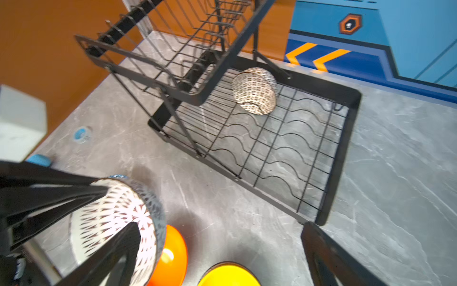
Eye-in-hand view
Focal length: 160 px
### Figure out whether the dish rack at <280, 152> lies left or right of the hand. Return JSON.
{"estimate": "right"}

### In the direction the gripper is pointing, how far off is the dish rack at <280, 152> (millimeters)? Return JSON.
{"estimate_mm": 260}

